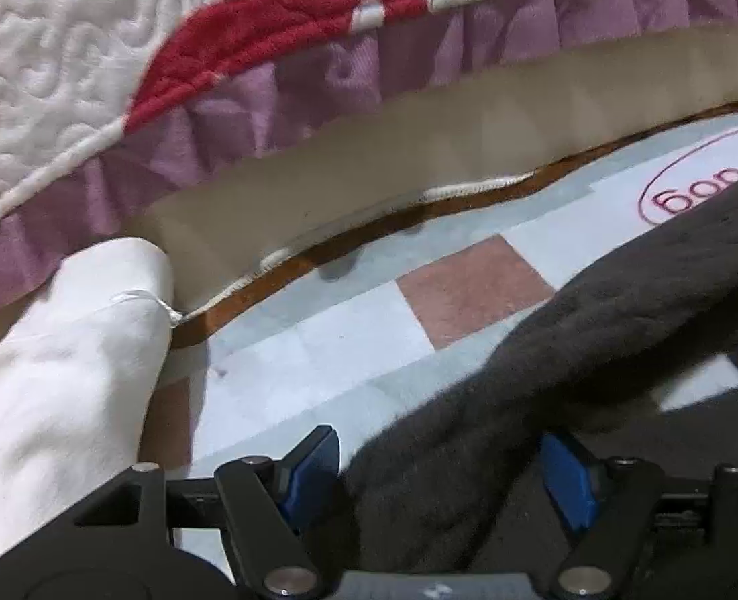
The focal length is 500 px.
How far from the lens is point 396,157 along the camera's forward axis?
1.019 ft

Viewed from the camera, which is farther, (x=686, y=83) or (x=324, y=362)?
(x=686, y=83)

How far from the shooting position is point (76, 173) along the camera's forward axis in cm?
25.9

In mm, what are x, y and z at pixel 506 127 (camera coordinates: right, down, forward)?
(89, -116, 314)

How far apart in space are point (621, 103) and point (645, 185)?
0.254ft

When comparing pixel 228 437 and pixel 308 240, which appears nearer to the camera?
pixel 228 437

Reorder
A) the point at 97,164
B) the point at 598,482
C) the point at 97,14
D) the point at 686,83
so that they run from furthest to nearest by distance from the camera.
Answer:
the point at 686,83
the point at 97,164
the point at 97,14
the point at 598,482

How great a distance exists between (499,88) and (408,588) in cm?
30.6

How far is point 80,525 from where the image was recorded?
0.246 feet

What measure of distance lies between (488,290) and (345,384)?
3.54 inches

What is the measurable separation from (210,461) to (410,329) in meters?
0.124

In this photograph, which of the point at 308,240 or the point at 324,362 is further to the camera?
the point at 308,240

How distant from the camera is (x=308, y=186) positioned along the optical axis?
0.309 m

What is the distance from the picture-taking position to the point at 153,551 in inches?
2.55

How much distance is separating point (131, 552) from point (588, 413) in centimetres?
14.8

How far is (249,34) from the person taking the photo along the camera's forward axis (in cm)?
23.6

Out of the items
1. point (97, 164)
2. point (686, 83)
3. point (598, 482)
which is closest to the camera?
point (598, 482)

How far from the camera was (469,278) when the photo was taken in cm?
27.4

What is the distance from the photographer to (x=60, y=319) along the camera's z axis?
0.230m

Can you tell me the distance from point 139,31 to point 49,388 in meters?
0.188

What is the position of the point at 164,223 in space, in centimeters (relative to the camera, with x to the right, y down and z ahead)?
(-13.0, -4.9, 30.0)

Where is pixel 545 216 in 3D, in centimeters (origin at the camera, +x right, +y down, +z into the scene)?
(10.8, -5.3, 29.5)

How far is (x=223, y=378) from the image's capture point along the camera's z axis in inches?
10.98
